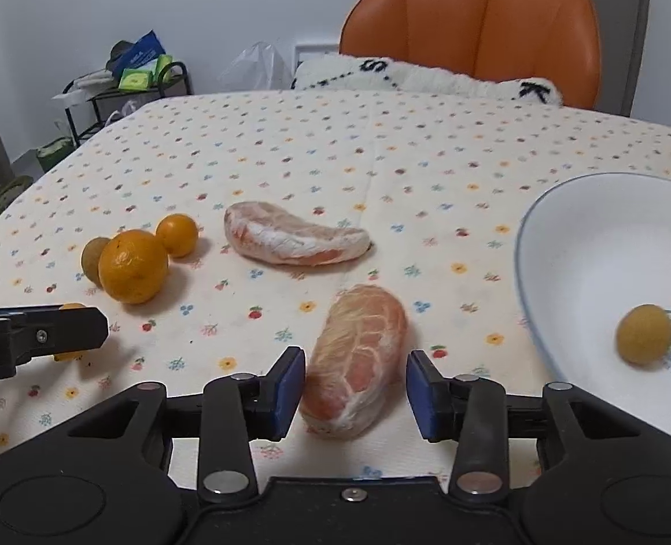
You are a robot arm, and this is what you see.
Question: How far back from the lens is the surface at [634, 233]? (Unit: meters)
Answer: 0.206

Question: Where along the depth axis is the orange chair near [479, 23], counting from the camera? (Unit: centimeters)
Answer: 64.9

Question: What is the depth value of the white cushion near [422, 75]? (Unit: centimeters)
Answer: 64.7

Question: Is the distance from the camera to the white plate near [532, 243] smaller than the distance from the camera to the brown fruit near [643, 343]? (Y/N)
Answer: N

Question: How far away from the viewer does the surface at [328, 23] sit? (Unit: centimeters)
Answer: 147.5

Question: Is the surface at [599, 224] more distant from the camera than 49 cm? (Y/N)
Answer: N

